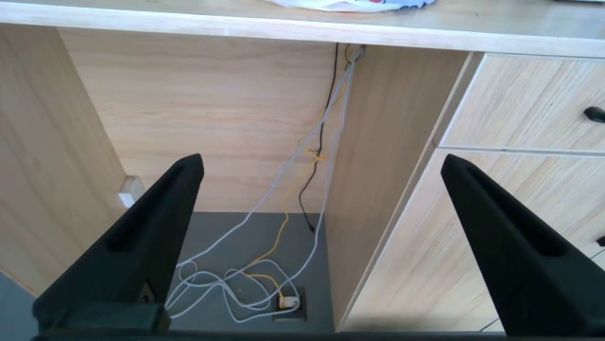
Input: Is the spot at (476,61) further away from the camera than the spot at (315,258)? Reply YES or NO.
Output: NO
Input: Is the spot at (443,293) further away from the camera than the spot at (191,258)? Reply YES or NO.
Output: NO
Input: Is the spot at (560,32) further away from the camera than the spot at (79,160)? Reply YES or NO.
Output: NO
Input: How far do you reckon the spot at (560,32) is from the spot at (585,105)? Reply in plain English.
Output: The spot at (560,32) and the spot at (585,105) are 10.2 cm apart.
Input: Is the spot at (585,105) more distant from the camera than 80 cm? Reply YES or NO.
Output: NO
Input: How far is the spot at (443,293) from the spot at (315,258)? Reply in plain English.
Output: The spot at (443,293) and the spot at (315,258) are 52.2 cm apart.
